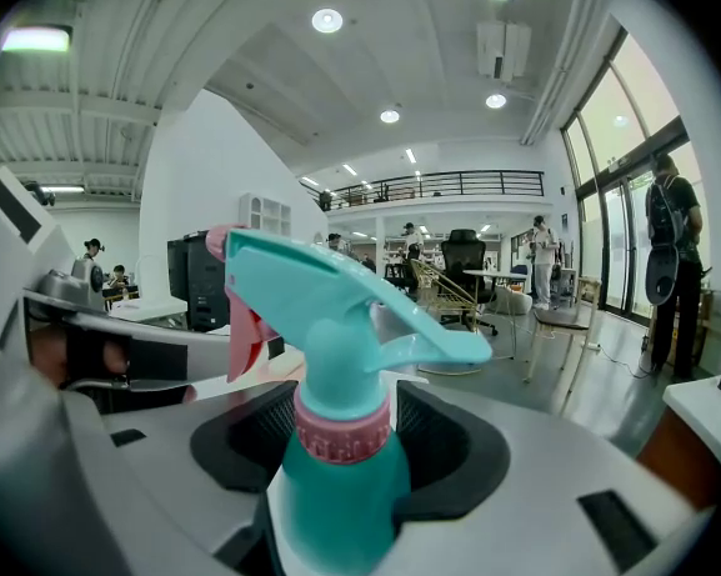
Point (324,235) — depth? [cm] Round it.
Roughly 473cm.
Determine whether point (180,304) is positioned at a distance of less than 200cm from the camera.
Yes
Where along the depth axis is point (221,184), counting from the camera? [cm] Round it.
About 211cm.
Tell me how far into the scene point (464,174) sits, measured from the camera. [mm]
It's 4745mm away.
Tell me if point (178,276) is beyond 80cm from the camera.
Yes
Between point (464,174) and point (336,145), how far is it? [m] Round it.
Around 4.25m.
